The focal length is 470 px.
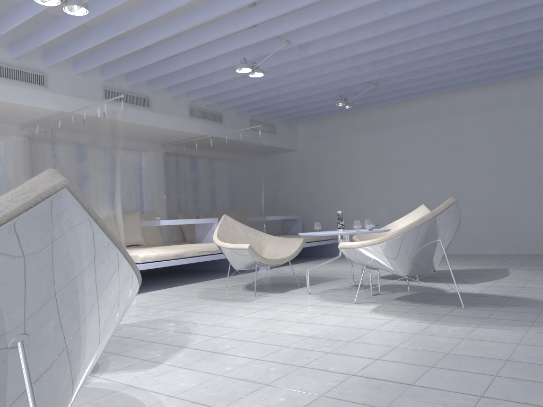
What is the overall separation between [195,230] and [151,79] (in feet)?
7.30

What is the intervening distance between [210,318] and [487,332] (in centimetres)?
177

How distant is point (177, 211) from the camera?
738 centimetres

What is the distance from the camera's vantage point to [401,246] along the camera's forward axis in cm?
323

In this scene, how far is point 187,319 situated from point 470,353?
6.17 ft

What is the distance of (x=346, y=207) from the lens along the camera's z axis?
27.8 feet

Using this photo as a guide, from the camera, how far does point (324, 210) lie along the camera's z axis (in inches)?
345

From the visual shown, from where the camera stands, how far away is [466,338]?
7.94ft

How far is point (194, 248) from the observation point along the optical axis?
5308 mm

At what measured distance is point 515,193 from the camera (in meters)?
6.86

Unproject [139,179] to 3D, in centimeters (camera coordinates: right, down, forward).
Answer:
(-210, -38, 745)

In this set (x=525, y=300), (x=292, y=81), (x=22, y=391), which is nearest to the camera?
(x=22, y=391)

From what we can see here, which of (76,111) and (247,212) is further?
(247,212)

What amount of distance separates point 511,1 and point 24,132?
5566mm

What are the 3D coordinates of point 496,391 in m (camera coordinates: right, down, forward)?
(0.81, 0.68, 1.69)

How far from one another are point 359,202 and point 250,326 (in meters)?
5.66

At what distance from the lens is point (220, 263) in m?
6.75

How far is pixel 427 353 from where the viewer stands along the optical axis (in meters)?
2.20

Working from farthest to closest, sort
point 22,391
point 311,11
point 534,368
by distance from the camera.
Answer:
point 311,11
point 534,368
point 22,391

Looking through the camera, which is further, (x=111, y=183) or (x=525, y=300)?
(x=111, y=183)

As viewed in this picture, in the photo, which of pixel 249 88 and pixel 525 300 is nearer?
pixel 525 300

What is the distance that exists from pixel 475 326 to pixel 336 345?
0.86m

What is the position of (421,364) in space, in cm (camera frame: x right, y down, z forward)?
(65, 70, 203)
